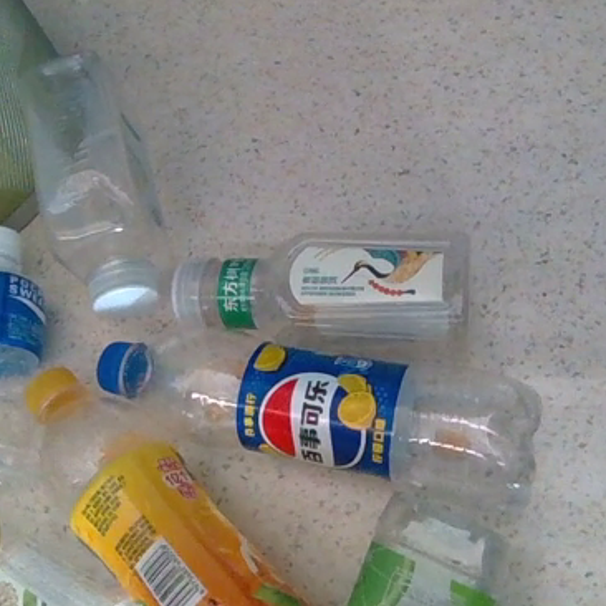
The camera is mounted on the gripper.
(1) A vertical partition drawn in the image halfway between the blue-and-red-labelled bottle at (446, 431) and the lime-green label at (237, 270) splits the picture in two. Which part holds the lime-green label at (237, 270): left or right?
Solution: left
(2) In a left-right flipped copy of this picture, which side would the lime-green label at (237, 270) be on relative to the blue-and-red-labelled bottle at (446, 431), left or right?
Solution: right
